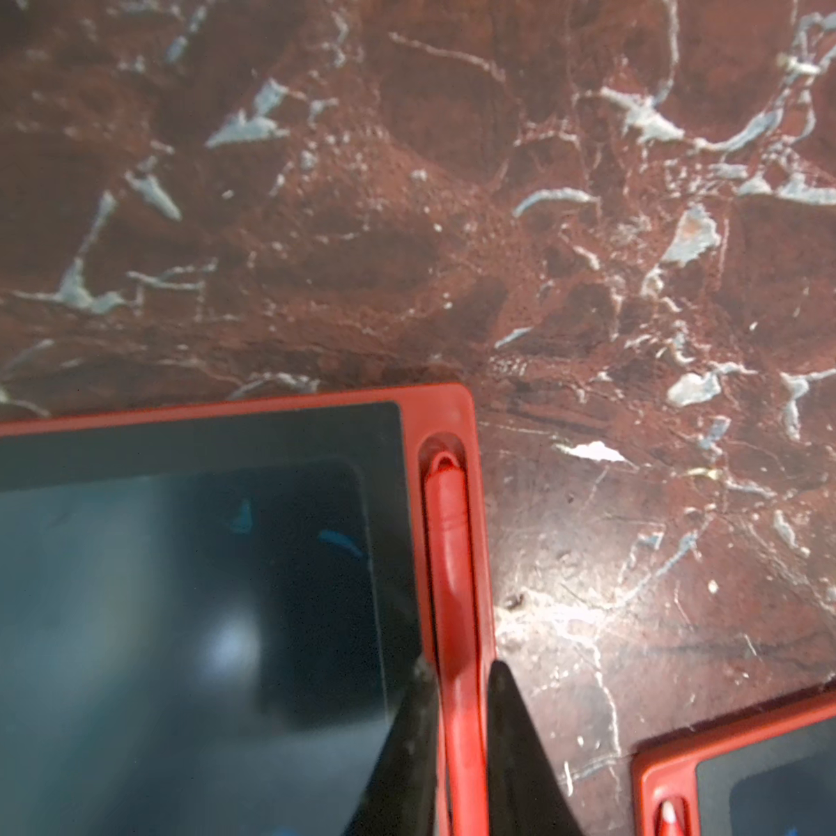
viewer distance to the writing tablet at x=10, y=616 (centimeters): 8.9
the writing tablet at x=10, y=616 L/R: left
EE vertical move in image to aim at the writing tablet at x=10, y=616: up
